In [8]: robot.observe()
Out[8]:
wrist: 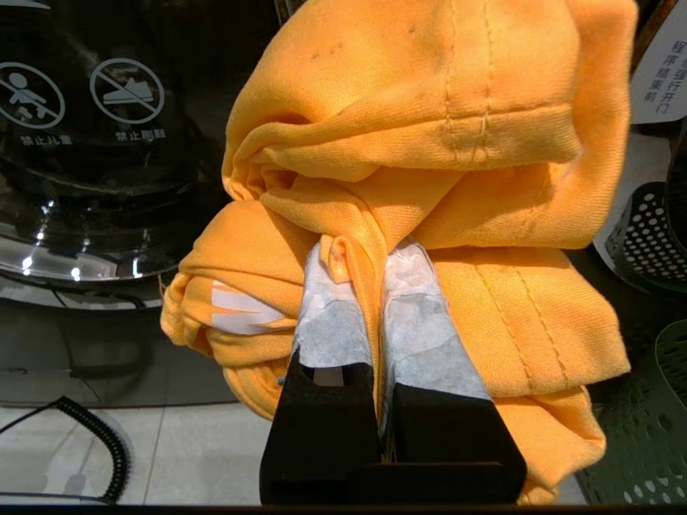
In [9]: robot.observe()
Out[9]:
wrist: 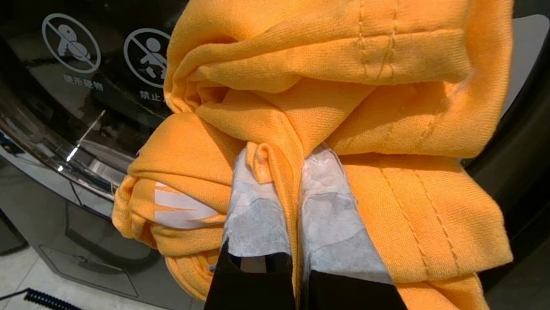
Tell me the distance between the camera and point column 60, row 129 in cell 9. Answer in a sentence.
The camera's distance to point column 60, row 129 in cell 9 comes out to 39.7 centimeters.
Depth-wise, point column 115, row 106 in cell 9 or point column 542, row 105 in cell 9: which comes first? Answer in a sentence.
Looking at point column 115, row 106 in cell 9 and point column 542, row 105 in cell 9, what sits nearer the lens is point column 542, row 105 in cell 9.
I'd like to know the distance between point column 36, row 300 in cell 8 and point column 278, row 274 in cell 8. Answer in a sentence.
A straight line from point column 36, row 300 in cell 8 to point column 278, row 274 in cell 8 would be 46.4 centimeters long.
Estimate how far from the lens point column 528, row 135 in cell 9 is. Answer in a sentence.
The distance from the camera to point column 528, row 135 in cell 9 is 31.1 centimeters.
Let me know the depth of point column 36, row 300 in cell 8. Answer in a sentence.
The distance between the lens and point column 36, row 300 in cell 8 is 48.5 centimeters.
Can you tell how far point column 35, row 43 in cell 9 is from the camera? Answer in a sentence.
The depth of point column 35, row 43 in cell 9 is 32.0 centimeters.
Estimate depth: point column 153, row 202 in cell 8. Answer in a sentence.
The camera sees point column 153, row 202 in cell 8 at a depth of 42.6 centimeters.
